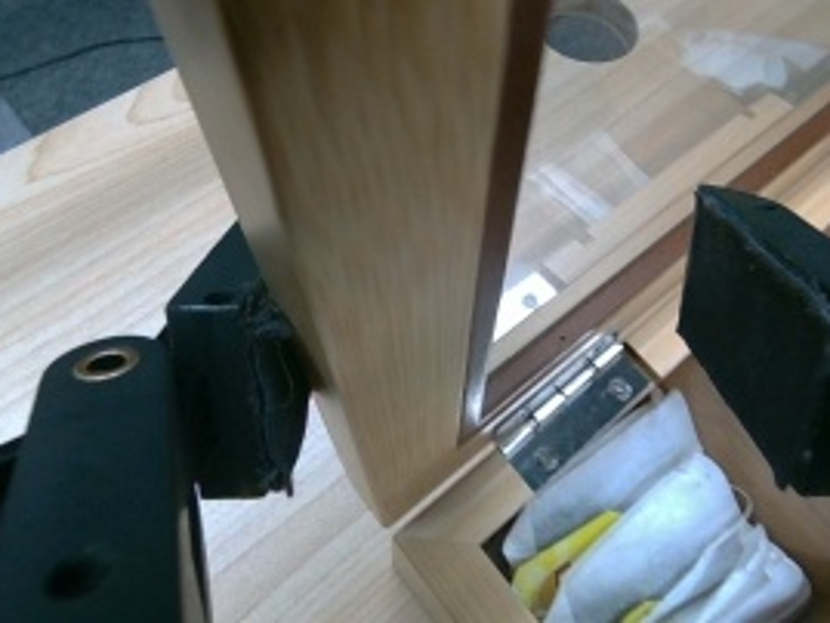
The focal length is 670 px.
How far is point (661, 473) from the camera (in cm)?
16.1
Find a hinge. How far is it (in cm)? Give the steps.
Position in the image: (597, 383)
Edges: (543, 376), (593, 434)
Apparent size = √((593 − 543)² + (434 − 376)²) = 77 px
Real size ≈ 1.7 cm
Depth = focal length × real size / apparent size = 670 × 1.7 / 77 = 14.8 cm
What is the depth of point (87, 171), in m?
0.25
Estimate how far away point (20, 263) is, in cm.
22.8
